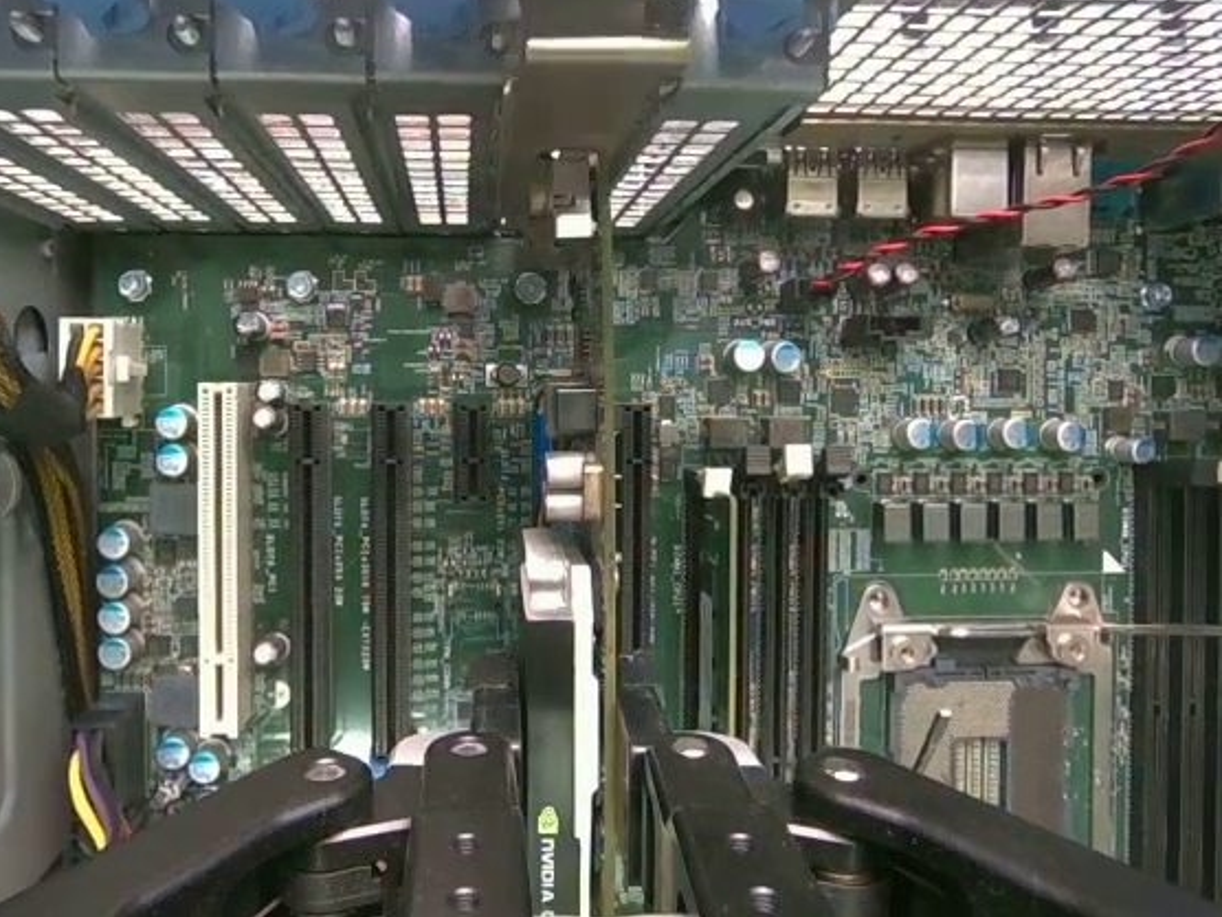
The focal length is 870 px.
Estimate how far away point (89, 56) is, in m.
0.113
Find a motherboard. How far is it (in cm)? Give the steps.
Position in the image: (882, 471)
Opposite edges: (100, 511), (1170, 511)
Span in the image = 1170 - 100 = 1070 px
Real span ~ 28.6 cm
Distance from the camera = focal length * real span / span in the image = 870 * 28.6 / 1070 = 23.3 cm
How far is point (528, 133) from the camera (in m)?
0.136
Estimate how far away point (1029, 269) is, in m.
0.233
